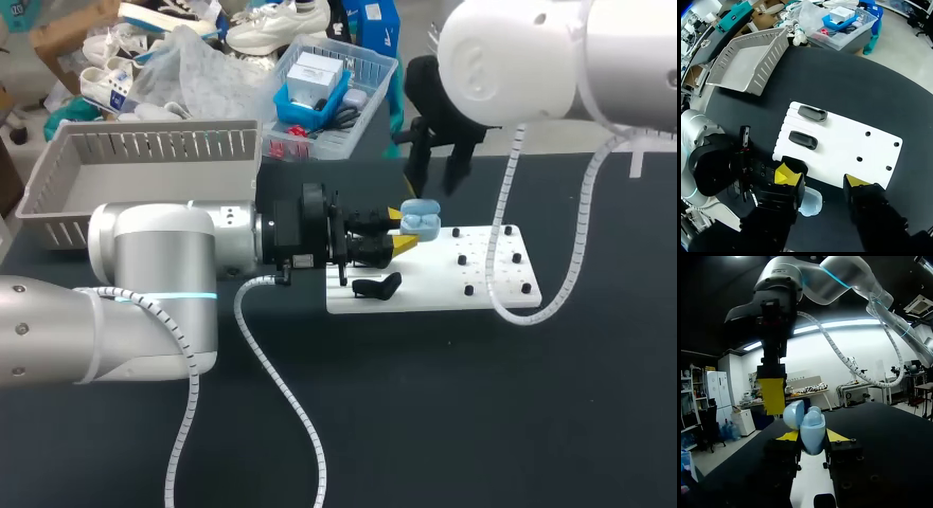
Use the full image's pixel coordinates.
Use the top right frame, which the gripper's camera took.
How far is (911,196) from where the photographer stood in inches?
7.24

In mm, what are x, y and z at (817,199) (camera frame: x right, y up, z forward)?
(9, -73, 99)

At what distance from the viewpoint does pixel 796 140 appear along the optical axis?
0.247 metres

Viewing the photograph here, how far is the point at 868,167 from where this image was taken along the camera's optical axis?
0.228 metres

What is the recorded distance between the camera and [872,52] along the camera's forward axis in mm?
1002

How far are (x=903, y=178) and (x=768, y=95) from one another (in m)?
0.446

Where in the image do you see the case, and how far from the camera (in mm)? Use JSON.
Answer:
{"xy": [810, 203], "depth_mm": 101}

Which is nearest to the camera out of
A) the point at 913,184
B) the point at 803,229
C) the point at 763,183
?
the point at 763,183

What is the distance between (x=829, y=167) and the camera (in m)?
0.250

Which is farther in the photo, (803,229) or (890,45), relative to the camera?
(890,45)

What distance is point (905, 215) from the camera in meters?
0.175

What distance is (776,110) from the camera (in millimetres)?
312

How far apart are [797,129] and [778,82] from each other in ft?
0.519

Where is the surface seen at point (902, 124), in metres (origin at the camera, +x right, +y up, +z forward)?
(0.240, 0.007, 0.225)

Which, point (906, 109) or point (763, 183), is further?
point (906, 109)

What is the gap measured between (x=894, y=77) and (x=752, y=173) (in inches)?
15.77

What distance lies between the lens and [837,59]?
29.4 centimetres

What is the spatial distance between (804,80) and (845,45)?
1.117 feet
